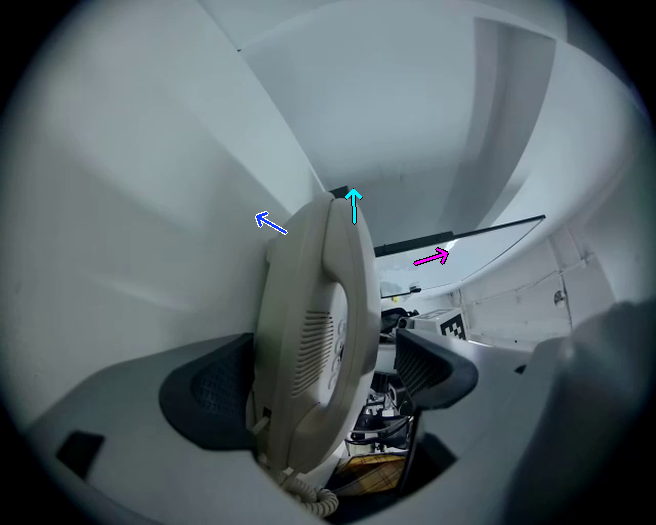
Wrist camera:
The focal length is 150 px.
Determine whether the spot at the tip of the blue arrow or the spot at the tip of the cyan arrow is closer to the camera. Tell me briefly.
The spot at the tip of the blue arrow.
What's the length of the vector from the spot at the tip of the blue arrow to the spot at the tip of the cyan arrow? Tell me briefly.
approx 22.9 inches
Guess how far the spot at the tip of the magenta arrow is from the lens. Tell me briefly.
22.8 inches from the camera.
